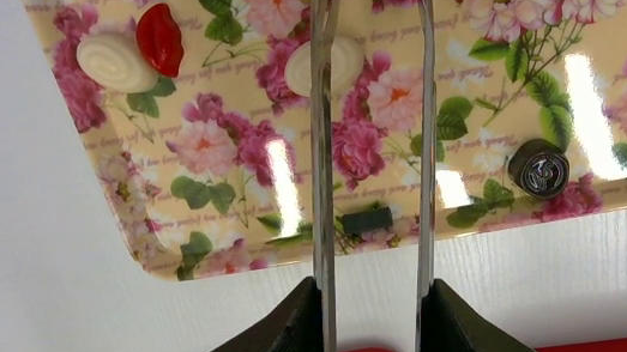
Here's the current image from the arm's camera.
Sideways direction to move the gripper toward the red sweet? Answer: left
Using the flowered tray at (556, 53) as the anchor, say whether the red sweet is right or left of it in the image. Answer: left
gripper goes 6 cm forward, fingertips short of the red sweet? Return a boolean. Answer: True
